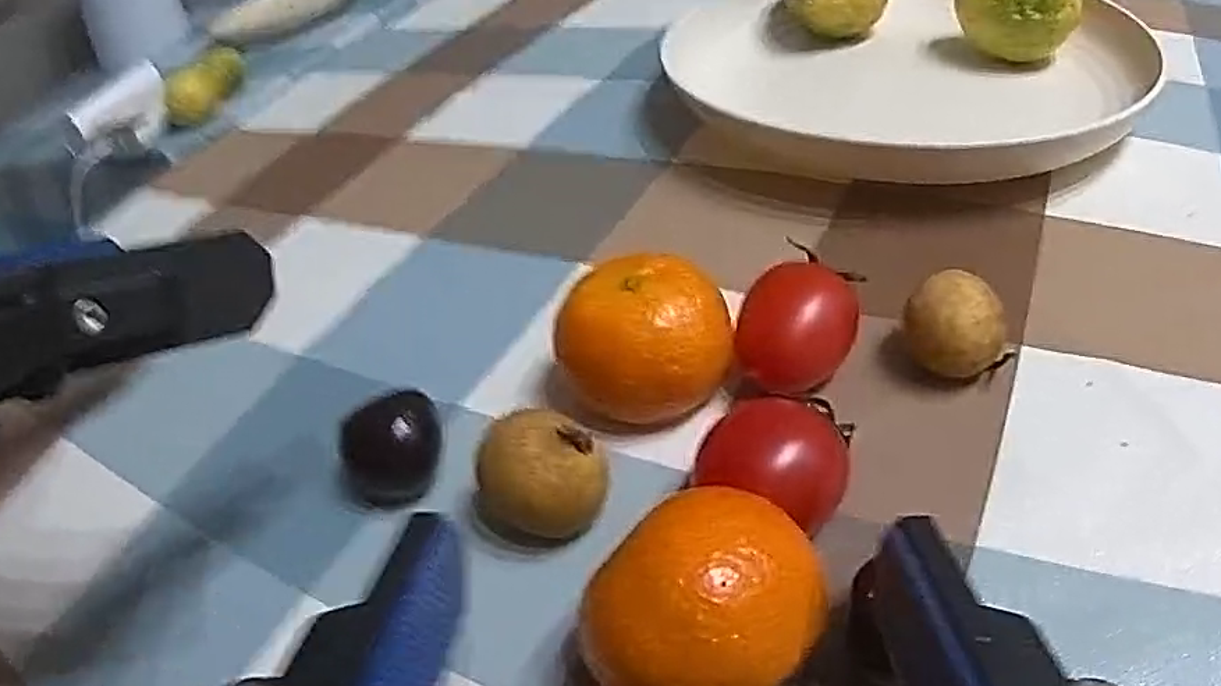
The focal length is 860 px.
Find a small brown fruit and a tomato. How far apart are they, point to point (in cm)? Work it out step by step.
Small brown fruit: at (539, 471), depth ≈ 16.7 cm
Tomato: at (778, 452), depth ≈ 15.9 cm
Offset across the image ≈ 4.7 cm
Depth offset = 16.7 - 15.9 = 0.8 cm
Distance = sqrt(offset across the image^2 + depth offset^2) = sqrt(4.7^2 + 0.8^2) = 4.8 cm
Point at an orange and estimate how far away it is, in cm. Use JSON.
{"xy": [709, 603], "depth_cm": 12.2}
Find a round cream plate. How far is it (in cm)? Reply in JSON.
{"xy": [909, 106], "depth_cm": 30.8}
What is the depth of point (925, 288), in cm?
19.8
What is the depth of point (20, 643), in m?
0.17
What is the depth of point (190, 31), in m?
1.01
